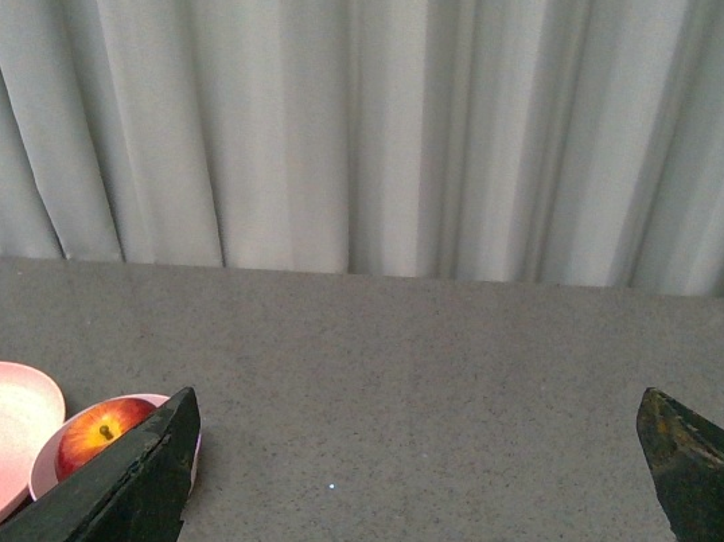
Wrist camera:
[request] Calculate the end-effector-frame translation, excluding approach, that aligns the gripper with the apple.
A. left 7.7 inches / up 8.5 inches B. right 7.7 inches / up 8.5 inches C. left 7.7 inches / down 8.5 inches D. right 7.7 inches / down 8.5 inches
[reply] C
